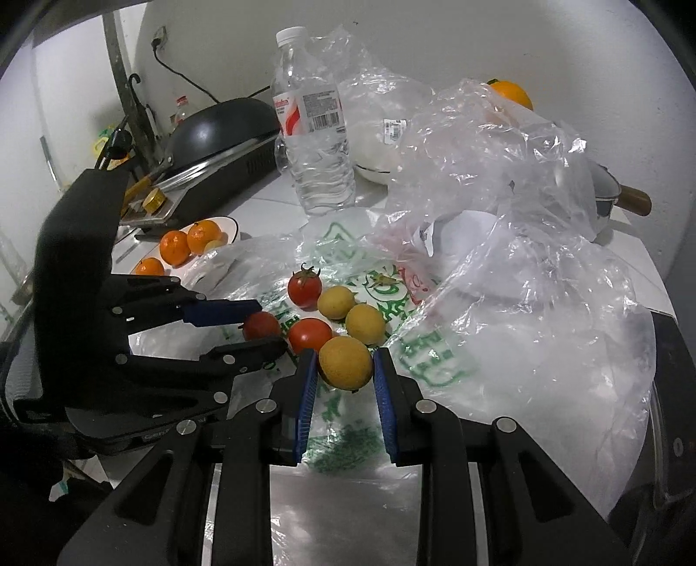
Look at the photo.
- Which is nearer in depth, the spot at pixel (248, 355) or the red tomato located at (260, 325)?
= spot at pixel (248, 355)
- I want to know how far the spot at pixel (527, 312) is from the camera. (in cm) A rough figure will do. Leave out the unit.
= 13
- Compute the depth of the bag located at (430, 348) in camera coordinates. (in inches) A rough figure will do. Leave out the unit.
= 6
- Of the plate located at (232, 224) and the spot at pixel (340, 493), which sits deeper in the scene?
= plate located at (232, 224)
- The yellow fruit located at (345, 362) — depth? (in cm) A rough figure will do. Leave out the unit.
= 11
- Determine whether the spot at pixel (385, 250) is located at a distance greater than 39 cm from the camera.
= No.
